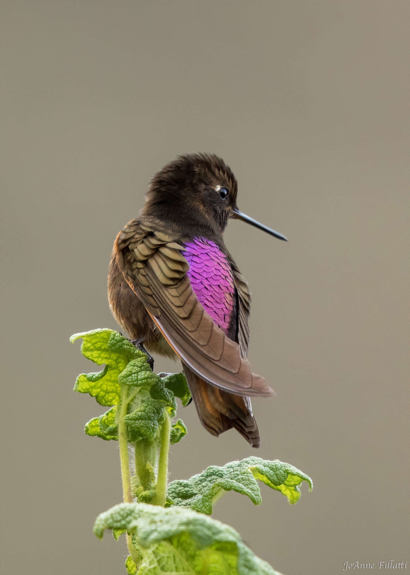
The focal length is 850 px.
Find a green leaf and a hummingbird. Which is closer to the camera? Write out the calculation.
Green leaf: pixel (237, 482), depth ≈ 23.8 cm
Hummingbird: pixel (190, 289), depth ≈ 26.4 cm
Depths: 23.8 < 26.4
Answer: green leaf
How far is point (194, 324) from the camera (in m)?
0.251
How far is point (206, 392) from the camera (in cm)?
24.0
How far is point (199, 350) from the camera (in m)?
0.243
